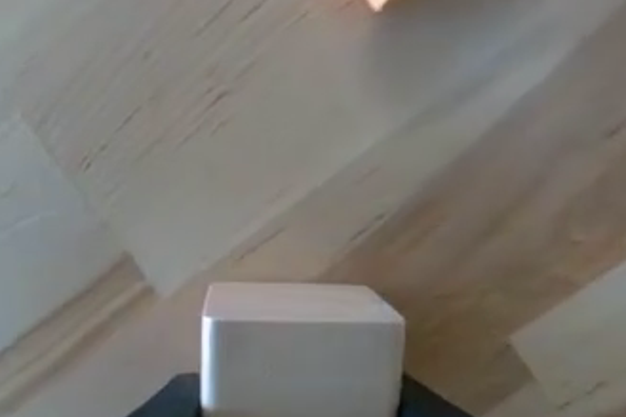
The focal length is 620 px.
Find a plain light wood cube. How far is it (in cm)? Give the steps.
Pixel: (301, 398)
Endpoints: (201, 397), (396, 405)
Size in the image = sqrt((396 - 201)^2 + (405 - 397)^2) = 195 px
Physical size: about 2.8 cm
Distance from the camera = focal length * physical size / size in the image = 620 * 2.8 / 195 = 8.9 cm
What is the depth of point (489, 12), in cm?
10.5
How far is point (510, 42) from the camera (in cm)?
10.6
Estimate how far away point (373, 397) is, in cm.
8.8
